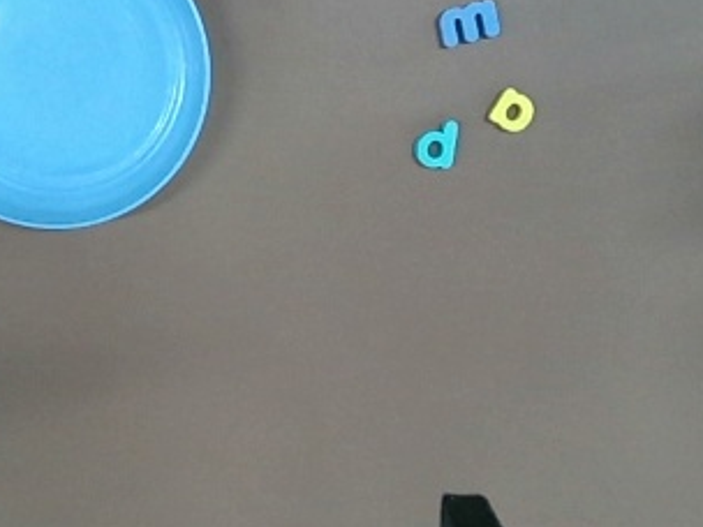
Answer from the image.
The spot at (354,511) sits 26.0in from the camera.
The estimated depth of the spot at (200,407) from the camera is 24.5in.
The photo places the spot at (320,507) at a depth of 25.9in.
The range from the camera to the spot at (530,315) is 25.2in.
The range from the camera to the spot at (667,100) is 24.1in.
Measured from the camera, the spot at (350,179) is 23.4in away.
